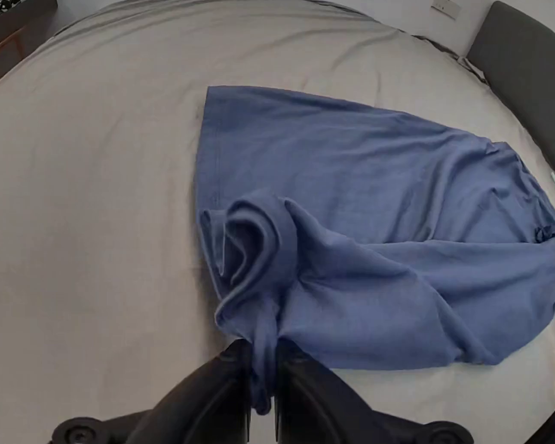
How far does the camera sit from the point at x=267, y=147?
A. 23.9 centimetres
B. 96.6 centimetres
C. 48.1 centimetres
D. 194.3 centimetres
A.
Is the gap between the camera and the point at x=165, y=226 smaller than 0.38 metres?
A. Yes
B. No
A.
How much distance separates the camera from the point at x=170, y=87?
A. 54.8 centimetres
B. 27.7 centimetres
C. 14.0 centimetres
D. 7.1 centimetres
B.
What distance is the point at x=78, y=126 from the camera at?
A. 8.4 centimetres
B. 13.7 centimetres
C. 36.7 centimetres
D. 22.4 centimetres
D.
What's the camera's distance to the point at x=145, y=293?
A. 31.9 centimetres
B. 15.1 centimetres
B.
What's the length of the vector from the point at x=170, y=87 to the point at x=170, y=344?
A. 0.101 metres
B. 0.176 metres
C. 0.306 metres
C.
